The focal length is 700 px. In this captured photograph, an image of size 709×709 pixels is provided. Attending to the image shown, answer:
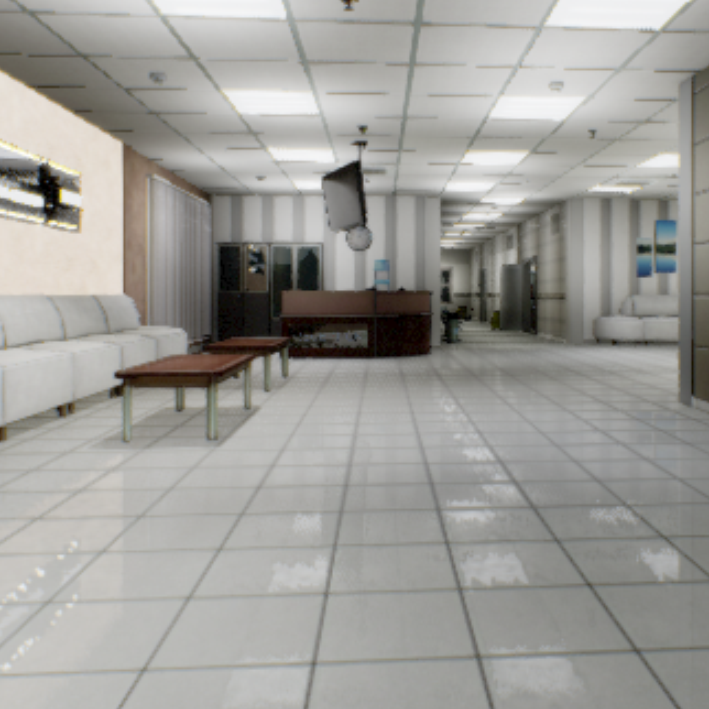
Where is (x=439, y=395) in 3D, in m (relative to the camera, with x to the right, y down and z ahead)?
(0.98, 0.42, 7.85)

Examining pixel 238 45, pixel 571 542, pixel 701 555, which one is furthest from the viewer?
pixel 238 45

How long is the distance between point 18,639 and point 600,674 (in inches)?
72.5

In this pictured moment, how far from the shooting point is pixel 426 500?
3.88 m

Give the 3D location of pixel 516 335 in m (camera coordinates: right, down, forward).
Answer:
(4.50, -0.57, 18.91)

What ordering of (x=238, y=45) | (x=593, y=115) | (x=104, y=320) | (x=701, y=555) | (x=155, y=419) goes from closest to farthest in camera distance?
(x=701, y=555) → (x=238, y=45) → (x=155, y=419) → (x=593, y=115) → (x=104, y=320)

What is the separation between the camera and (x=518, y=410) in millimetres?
6722

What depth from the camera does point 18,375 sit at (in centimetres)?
582

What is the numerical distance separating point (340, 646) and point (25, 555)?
1641mm

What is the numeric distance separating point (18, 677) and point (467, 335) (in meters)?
17.4

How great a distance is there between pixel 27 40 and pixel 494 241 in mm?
21386

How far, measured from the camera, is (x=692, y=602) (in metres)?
2.52

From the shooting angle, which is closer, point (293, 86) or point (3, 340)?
point (3, 340)

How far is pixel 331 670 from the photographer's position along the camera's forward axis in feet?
7.23

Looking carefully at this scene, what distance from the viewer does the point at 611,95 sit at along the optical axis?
23.6ft

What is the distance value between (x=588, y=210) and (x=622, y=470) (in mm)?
12095

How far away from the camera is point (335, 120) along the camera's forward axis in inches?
339

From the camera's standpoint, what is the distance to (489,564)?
2.95m

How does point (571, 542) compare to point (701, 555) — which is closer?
point (701, 555)

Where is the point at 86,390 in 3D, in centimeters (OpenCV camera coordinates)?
(-250, 30, 713)

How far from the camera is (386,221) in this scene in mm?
15429

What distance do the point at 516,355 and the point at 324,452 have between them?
8.30 meters

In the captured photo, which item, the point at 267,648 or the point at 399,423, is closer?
the point at 267,648
